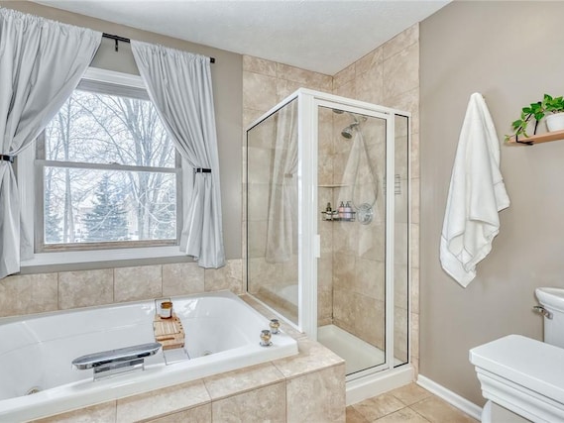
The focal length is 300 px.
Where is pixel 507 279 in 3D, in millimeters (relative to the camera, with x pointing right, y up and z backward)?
(1213, -369, -1662)

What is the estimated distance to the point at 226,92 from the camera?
2520mm

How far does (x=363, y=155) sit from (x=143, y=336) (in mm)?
1949

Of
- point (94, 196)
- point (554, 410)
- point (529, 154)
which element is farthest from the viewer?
point (94, 196)

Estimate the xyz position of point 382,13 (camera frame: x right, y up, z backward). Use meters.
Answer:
(0.67, 1.34, -2.06)

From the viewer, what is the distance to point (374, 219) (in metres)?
2.14

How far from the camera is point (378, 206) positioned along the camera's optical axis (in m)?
2.14

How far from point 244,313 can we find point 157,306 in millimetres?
618

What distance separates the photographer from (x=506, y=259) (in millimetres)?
1667

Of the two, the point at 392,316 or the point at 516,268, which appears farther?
the point at 392,316

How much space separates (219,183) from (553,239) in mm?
2078

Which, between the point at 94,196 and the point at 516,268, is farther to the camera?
the point at 94,196

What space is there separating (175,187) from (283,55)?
4.78ft

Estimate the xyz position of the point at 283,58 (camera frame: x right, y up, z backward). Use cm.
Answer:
(1, 134, -267)

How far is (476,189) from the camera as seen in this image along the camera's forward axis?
1655mm

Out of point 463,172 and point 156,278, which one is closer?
point 463,172

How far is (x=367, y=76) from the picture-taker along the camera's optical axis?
102 inches

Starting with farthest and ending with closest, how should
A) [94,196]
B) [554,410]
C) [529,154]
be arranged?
[94,196]
[529,154]
[554,410]

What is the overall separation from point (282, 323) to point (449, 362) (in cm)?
108

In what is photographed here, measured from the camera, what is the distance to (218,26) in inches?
86.1

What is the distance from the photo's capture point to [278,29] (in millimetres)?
2234

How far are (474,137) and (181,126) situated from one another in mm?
1917

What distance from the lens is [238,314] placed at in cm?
214
